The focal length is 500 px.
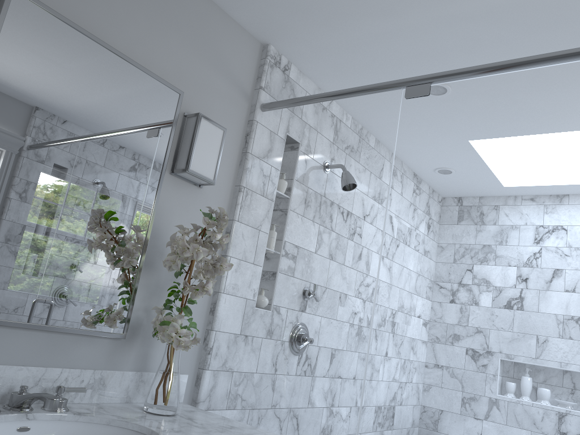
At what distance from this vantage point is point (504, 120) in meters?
5.80

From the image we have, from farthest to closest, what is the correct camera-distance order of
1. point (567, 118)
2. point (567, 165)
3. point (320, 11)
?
1. point (567, 165)
2. point (567, 118)
3. point (320, 11)

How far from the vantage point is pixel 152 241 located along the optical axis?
1.92 metres

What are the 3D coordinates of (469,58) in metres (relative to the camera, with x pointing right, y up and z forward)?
(0.81, 0.72, 2.27)

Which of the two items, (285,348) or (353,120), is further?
(353,120)

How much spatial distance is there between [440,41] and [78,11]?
1.46 m

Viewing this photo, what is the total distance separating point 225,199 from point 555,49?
154 cm

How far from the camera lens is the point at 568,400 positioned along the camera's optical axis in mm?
4871

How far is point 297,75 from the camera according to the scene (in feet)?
8.55

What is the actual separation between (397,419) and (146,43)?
4.48m

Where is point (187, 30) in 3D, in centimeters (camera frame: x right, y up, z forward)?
(-42, 77, 206)

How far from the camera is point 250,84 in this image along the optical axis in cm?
238

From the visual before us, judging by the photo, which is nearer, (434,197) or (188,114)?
(188,114)

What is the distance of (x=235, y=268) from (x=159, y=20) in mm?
3711

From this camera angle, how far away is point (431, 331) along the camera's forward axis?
5835 millimetres

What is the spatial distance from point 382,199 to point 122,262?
4794 mm

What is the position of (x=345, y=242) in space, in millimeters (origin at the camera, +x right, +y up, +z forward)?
(638, -288, 5743)

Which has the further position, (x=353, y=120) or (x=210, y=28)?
(x=353, y=120)

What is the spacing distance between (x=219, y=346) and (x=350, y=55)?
11.0ft

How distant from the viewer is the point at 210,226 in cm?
165

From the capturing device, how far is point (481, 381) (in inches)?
206

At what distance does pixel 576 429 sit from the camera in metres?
4.61

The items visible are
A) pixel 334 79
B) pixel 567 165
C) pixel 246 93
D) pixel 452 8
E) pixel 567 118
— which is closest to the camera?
pixel 452 8
